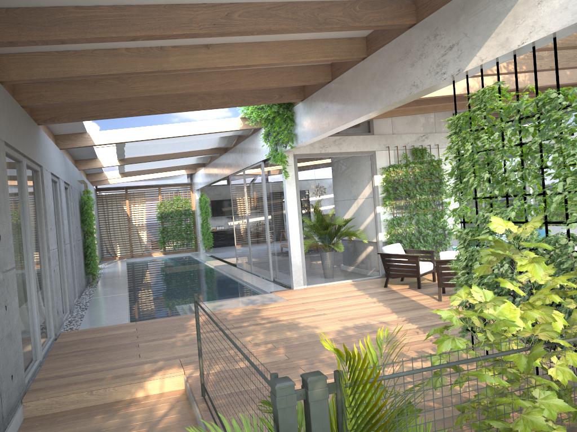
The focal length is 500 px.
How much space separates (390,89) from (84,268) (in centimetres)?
980

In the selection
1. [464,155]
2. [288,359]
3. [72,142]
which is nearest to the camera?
[464,155]

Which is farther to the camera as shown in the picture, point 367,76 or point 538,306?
point 367,76

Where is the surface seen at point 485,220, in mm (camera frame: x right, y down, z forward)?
(1732, 42, 4381)

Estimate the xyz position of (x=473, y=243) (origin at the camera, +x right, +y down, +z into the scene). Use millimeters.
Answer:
(1755, 260, 4754)

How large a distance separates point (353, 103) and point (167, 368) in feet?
13.3

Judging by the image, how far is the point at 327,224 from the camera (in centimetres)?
1009

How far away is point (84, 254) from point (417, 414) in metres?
12.2

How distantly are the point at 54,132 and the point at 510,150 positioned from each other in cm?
819

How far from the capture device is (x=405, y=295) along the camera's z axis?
8.33 metres

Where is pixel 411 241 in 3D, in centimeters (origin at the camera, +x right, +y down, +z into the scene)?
(258, 54, 1049)

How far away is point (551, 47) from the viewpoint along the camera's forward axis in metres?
5.88

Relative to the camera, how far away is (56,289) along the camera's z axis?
24.5 ft

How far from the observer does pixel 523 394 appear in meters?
2.94

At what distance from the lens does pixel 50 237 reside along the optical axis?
291 inches

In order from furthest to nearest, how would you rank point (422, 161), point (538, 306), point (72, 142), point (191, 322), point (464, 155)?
point (422, 161), point (72, 142), point (191, 322), point (464, 155), point (538, 306)

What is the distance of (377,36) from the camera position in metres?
5.99

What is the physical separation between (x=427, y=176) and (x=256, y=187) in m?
3.97

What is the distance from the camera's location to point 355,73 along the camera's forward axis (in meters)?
6.58

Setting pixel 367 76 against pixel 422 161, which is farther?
pixel 422 161

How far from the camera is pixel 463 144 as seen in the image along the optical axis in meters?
4.84

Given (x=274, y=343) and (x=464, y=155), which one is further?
(x=274, y=343)

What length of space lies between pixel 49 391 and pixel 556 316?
14.9 feet
